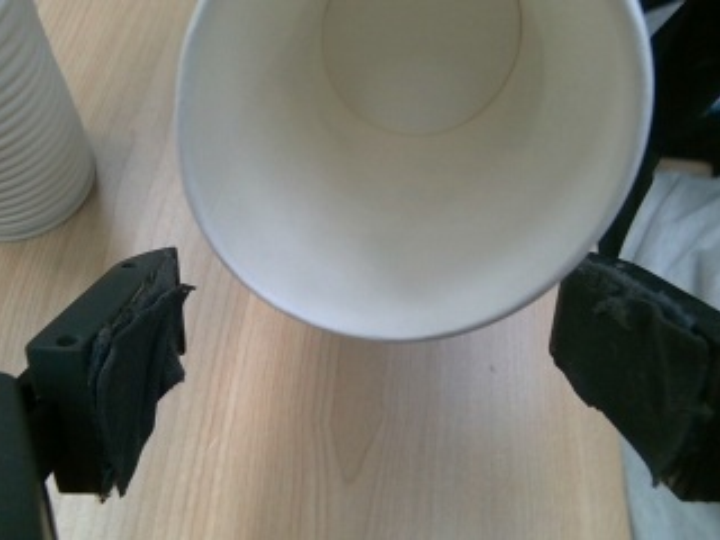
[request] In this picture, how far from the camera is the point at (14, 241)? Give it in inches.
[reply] 8.0 inches.
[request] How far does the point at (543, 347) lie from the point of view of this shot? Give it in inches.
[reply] 9.7 inches.
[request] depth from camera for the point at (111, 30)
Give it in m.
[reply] 0.261 meters.
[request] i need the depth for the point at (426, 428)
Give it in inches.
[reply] 8.5 inches.
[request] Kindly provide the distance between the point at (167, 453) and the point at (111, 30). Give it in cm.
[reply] 22.9 centimeters.
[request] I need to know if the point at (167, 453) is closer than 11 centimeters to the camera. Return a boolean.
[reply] False
